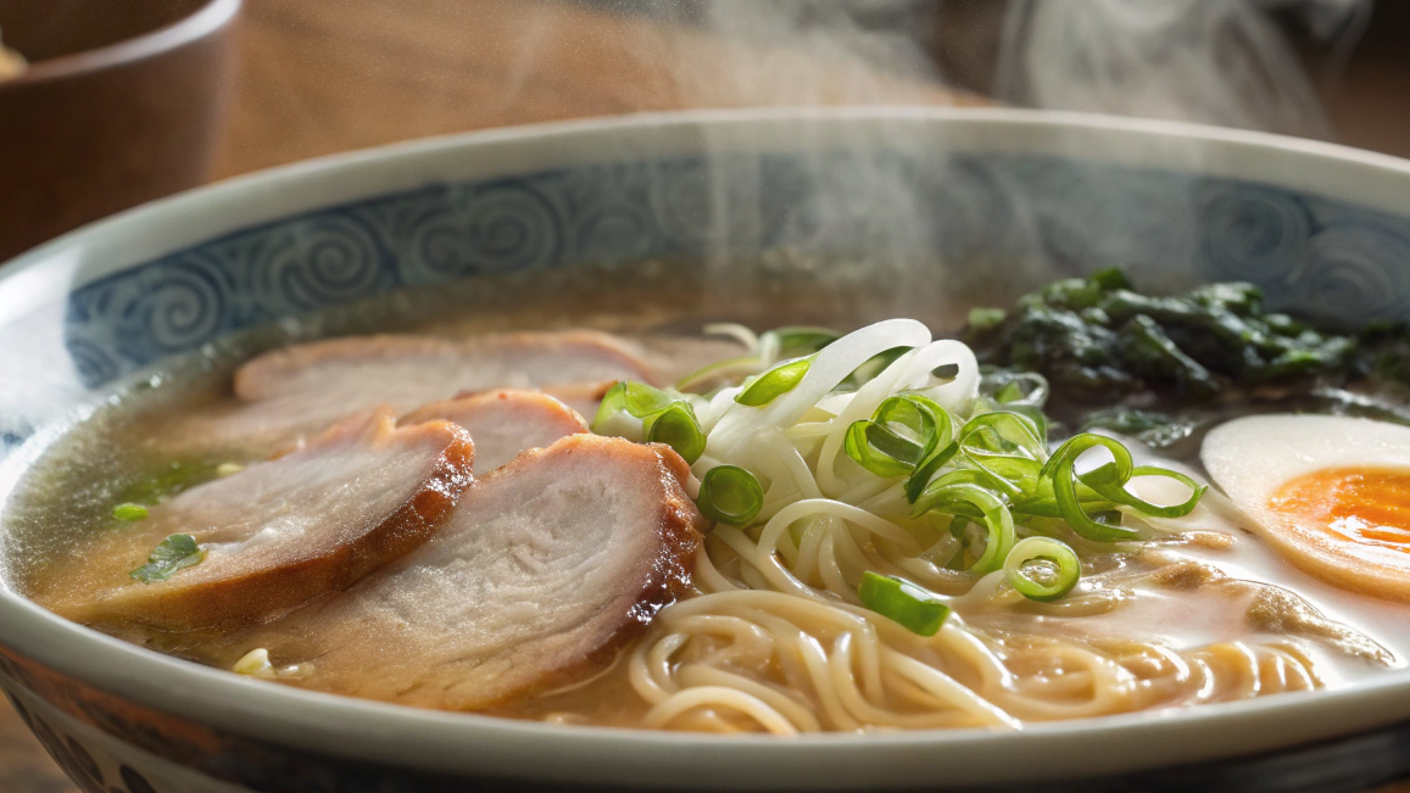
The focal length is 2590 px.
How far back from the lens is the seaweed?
about 368 millimeters
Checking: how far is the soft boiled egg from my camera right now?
about 330 millimeters
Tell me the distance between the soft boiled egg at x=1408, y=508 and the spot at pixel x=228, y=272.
about 166 millimeters
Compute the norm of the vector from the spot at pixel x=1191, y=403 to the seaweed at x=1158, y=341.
about 10 millimeters
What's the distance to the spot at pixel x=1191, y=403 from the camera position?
about 367 millimeters
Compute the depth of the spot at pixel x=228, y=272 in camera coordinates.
about 365 millimeters
